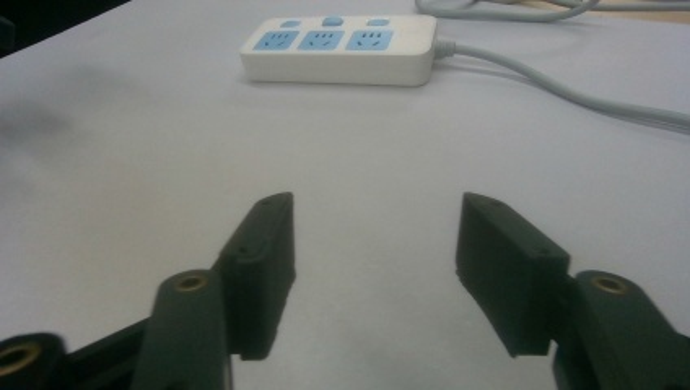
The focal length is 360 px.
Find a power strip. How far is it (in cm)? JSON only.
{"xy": [371, 51], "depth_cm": 27.7}
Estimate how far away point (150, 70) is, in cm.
37.1
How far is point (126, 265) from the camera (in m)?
0.209
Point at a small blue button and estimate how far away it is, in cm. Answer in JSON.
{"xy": [334, 20], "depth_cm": 32.2}
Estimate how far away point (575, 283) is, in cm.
6.7
